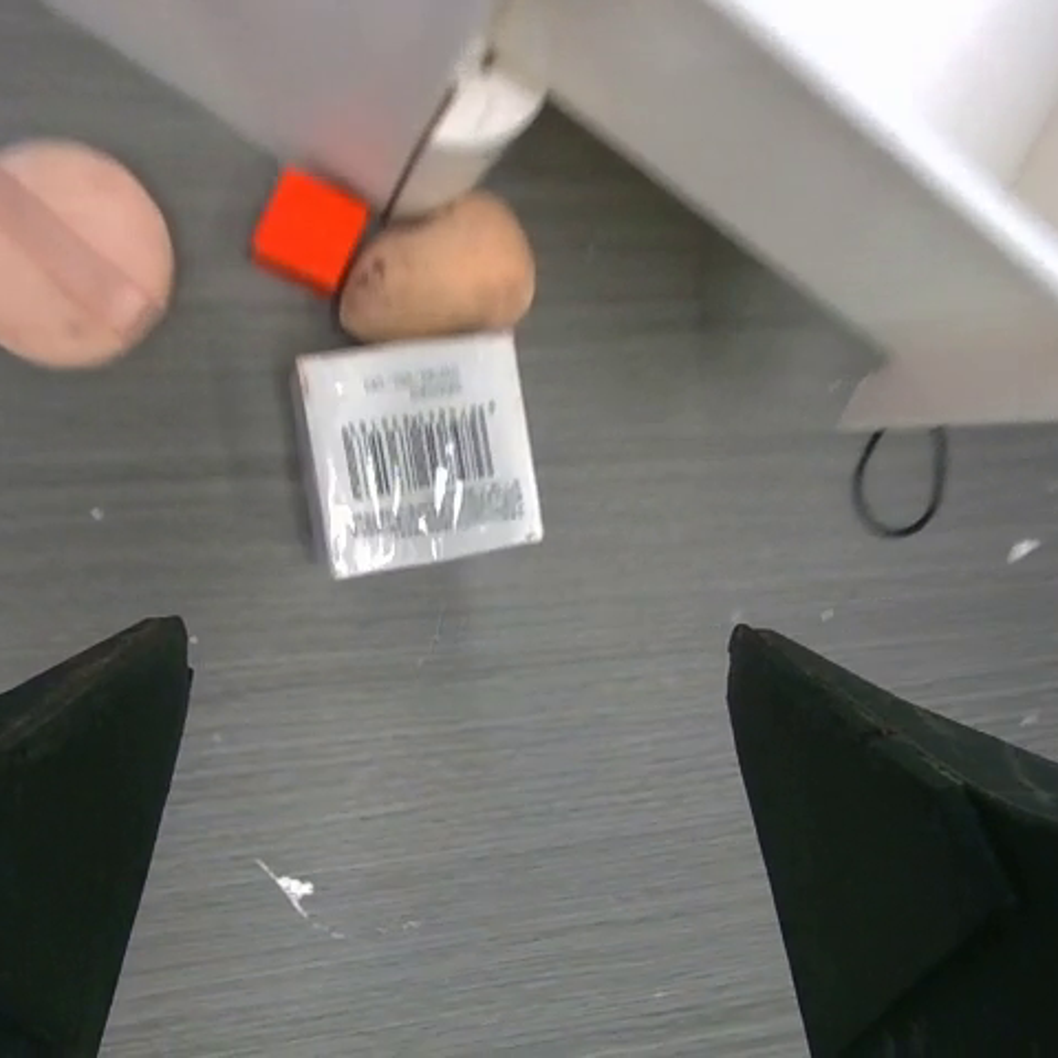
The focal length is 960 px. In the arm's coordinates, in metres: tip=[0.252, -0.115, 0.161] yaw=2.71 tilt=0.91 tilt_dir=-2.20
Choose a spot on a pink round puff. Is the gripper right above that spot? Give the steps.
Pink round puff: at (58, 252)
Where the gripper would land: (347, 599)
Offset right in the image ≈ -0.080 m
Offset up in the image ≈ 0.095 m
Image right, in the arm's axes = (cos(yaw), sin(yaw)) = (cos(2.71), sin(2.71)) = (-0.908, 0.418)
Image up, in the arm's axes = (-sin(yaw), cos(yaw)) = (-0.418, -0.908)
Move = offset right * image right + offset up * image up = -0.080 * (-0.908, 0.418) + 0.095 * (-0.418, -0.908) = (0.033, -0.120) m
Goal = tip + move = (0.252, -0.115) + (0.033, -0.120) = (0.285, -0.235) m
Length of the move = sqrt(0.033^2 + (-0.120)^2) = 0.124 m
Lined up (within 0.02 m)? 0.124 >= 0.02, so no
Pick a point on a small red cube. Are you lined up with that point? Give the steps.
Small red cube: at (307, 228)
Where the gripper would land: (347, 599)
Offset right in the image ≈ -0.014 m
Offset up in the image ≈ 0.102 m
Image right, in the arm's axes = (cos(yaw), sin(yaw)) = (cos(2.71), sin(2.71)) = (-0.908, 0.418)
Image up, in the arm's axes = (-sin(yaw), cos(yaw)) = (-0.418, -0.908)
Move = offset right * image right + offset up * image up = -0.014 * (-0.908, 0.418) + 0.102 * (-0.418, -0.908) = (-0.030, -0.098) m
Goal = tip + move = (0.252, -0.115) + (-0.030, -0.098) = (0.222, -0.213) m
Length of the move = sqrt((-0.030)^2 + (-0.098)^2) = 0.102 m
Lined up (within 0.02 m)? 0.102 >= 0.02, so no
